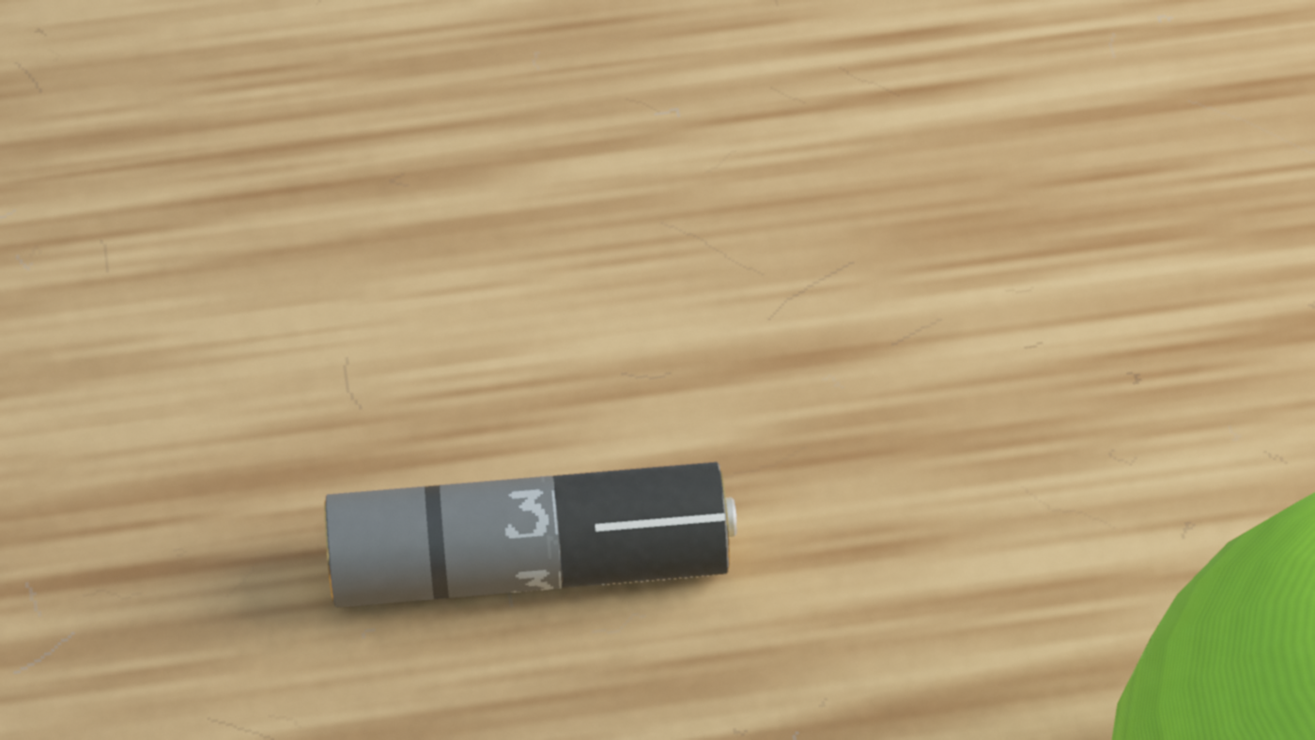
Input: camera to the battery at [528, 533] distance pls
Output: 20 in.
Input: What's the distance from my viewpoint to the spot at pixel [337, 540]?
Output: 20 in.
Input: Are the camera and the spot at pixel [604, 238] separated by more than 40 in? Answer yes or no.
Output: No.
